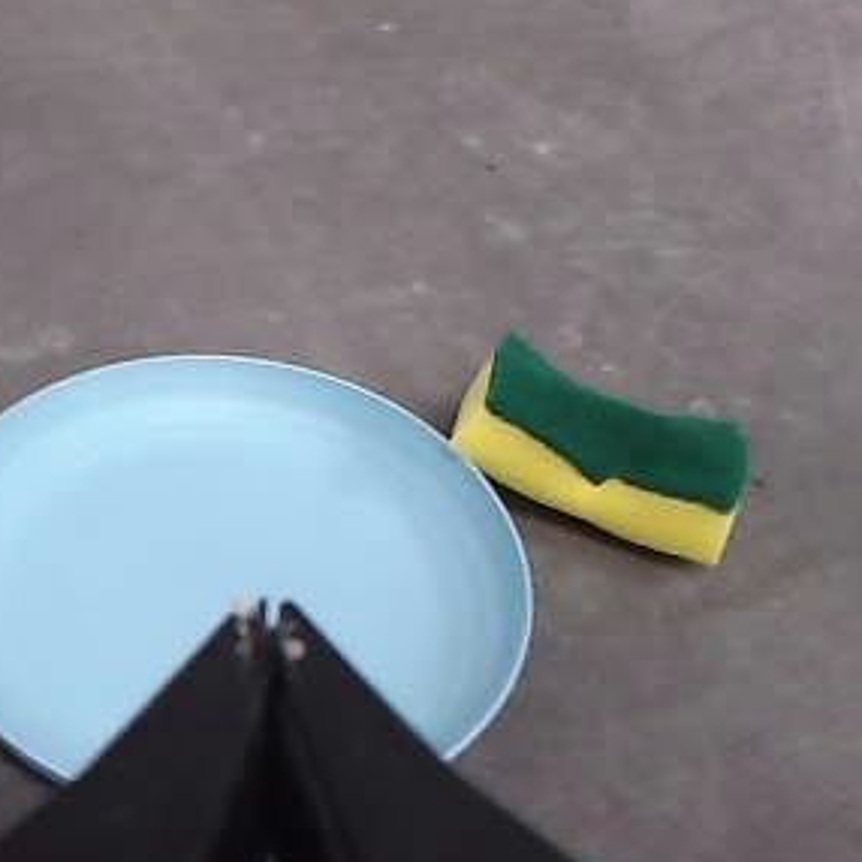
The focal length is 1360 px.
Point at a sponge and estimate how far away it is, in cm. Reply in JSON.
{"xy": [643, 474], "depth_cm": 48.0}
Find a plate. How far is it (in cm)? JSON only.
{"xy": [146, 492], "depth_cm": 49.2}
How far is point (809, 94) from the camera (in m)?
0.814
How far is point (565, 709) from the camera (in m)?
0.445
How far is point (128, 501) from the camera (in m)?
0.488
